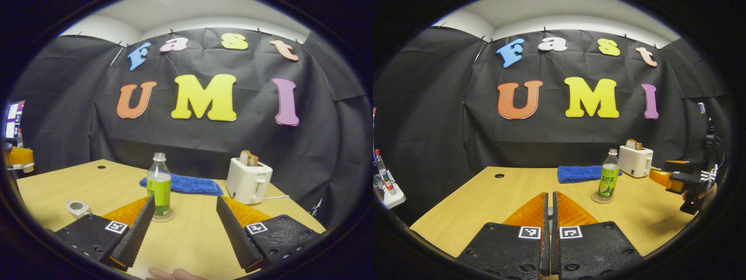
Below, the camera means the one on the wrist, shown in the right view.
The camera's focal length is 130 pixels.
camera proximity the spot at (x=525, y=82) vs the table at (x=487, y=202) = table at (x=487, y=202)
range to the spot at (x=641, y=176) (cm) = 49.8
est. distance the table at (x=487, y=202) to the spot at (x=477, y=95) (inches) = 30.9
